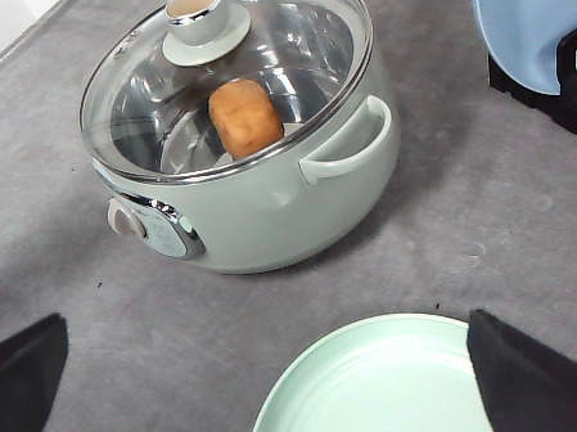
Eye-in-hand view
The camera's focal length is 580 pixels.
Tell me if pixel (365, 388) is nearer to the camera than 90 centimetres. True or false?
true
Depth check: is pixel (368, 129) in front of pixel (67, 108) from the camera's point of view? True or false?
true
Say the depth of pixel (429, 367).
~39.0 centimetres
